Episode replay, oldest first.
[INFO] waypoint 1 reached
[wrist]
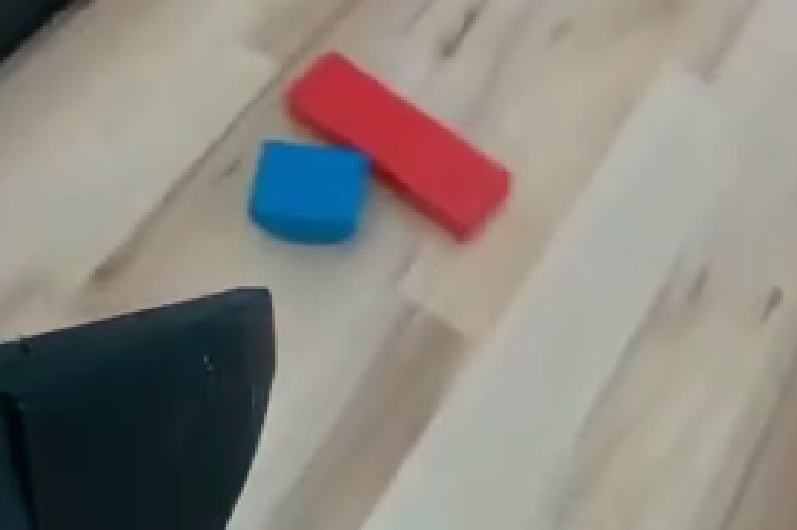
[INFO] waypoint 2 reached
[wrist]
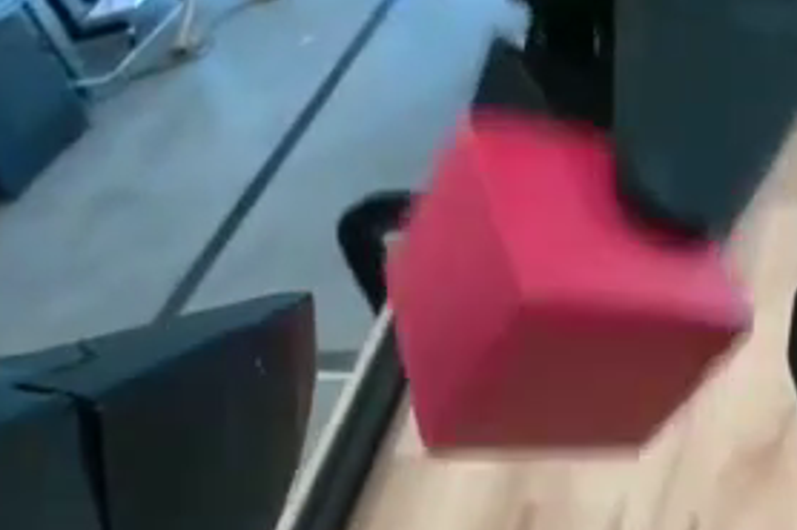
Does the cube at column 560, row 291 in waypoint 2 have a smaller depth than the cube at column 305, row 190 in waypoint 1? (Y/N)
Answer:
Y.
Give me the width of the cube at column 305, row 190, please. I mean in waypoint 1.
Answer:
~4.1 cm.
